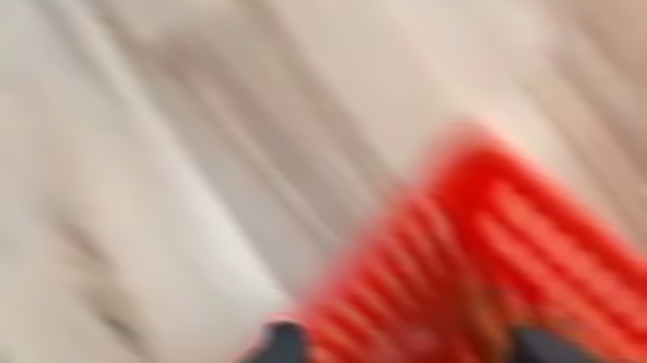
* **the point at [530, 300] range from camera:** 213 millimeters
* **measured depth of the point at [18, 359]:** 241 millimeters
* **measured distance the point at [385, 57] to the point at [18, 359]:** 163 millimeters
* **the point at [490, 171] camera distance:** 183 millimeters
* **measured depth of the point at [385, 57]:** 249 millimeters
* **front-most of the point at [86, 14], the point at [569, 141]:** the point at [569, 141]
